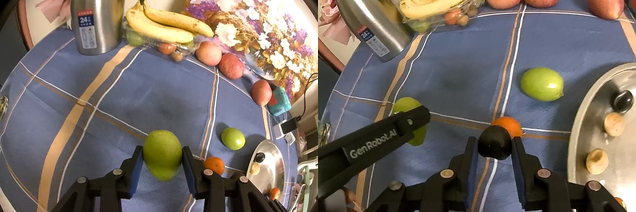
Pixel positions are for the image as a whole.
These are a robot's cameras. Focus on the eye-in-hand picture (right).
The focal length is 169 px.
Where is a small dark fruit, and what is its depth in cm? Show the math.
Location: (494, 145)
Opposite edges: (492, 158), (498, 125)
Apparent span = sqrt((498 - 492)^2 + (158 - 125)^2) = 34 px
Real span: about 2.4 cm
Depth = focal length * real span / apparent span = 169 * 2.4 / 34 = 11.9 cm
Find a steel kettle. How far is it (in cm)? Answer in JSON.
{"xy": [369, 10], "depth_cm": 24.5}
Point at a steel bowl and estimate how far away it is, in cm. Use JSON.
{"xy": [581, 129], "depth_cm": 14.5}
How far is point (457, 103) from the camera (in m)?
0.231
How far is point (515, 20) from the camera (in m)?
0.282
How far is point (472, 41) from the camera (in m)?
0.285
